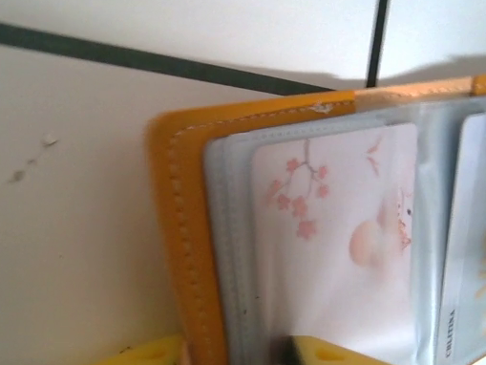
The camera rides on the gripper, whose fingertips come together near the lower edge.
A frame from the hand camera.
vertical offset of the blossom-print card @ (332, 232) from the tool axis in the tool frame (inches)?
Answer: up: 1
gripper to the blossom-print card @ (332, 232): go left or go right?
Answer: right
